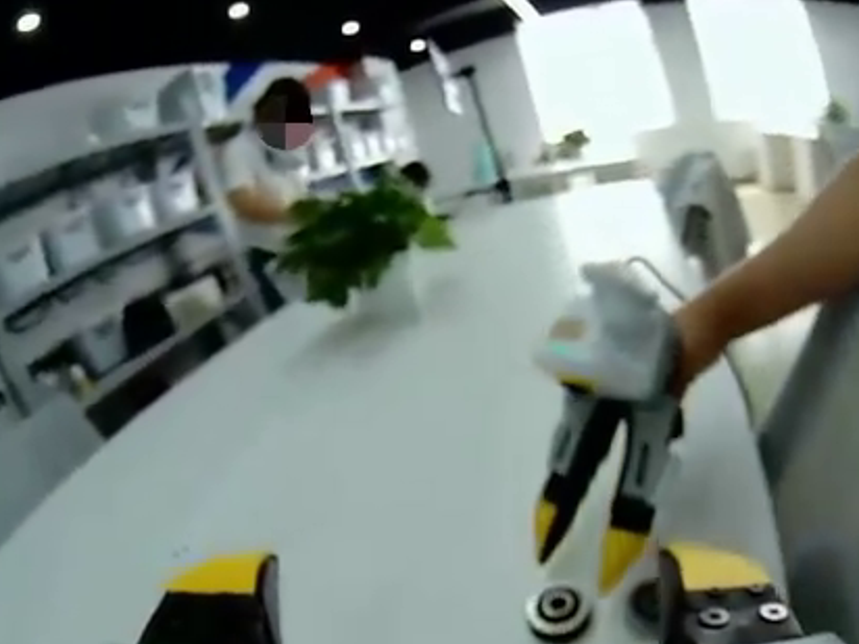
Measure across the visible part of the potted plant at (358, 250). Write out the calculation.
Physical span: about 33.8 cm
Opposite edges: (287, 272), (447, 225)
Apparent span = sqrt((447 - 287)^2 + (272 - 225)^2) = 167 px
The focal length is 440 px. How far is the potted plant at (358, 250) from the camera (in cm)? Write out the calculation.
Distance = focal length * physical span / apparent span = 440 * 33.8 / 167 = 89.1 cm
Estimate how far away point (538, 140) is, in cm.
464.5
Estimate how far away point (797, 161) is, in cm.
319.8
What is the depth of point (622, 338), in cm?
22.9
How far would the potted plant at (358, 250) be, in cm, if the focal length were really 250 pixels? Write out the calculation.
Distance = focal length * physical span / apparent span = 250 * 33.8 / 167 = 50.6 cm
